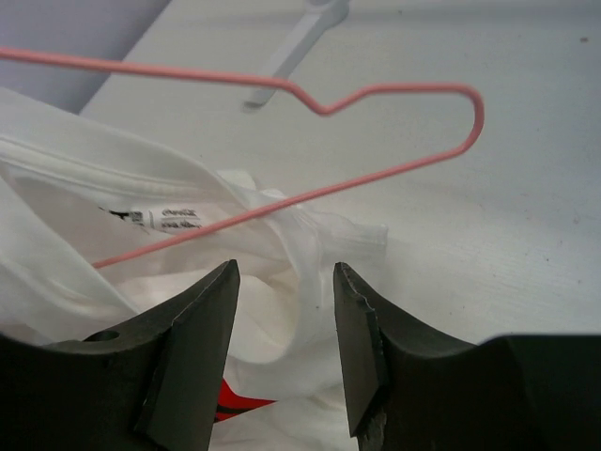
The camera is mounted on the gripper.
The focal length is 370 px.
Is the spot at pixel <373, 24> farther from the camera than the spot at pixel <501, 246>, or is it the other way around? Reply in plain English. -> The spot at pixel <373, 24> is farther.
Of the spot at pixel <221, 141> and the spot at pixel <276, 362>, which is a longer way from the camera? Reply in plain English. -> That would be the spot at pixel <221, 141>.
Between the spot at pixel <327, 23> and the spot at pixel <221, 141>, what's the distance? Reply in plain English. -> They're about 21.6 cm apart.
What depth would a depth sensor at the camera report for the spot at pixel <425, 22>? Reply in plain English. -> Depth: 43.5 cm.
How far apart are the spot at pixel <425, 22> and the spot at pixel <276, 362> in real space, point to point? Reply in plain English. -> Somewhere around 43.2 cm.
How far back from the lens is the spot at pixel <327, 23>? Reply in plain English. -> That's 49.3 cm.
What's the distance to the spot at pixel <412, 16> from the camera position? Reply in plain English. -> It's about 44.8 cm away.
